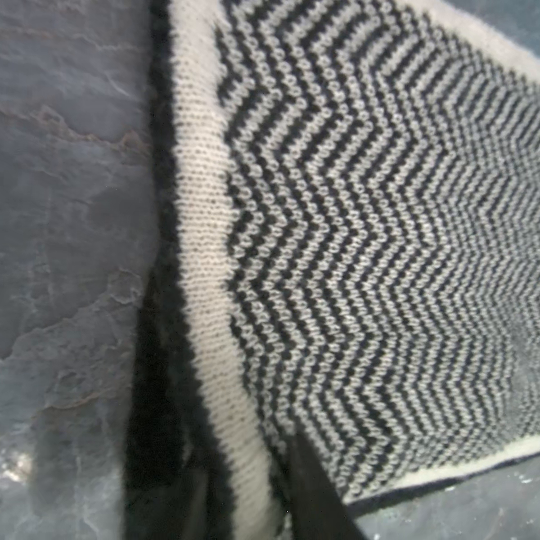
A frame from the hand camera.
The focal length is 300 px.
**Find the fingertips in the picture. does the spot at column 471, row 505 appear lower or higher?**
Lower

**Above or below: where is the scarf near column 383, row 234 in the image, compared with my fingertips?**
Above

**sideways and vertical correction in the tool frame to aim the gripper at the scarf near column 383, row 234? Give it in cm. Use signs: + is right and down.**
[5.8, -4.2]

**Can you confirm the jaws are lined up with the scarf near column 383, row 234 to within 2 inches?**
Nope

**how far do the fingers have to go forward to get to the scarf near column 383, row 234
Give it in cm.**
6.2

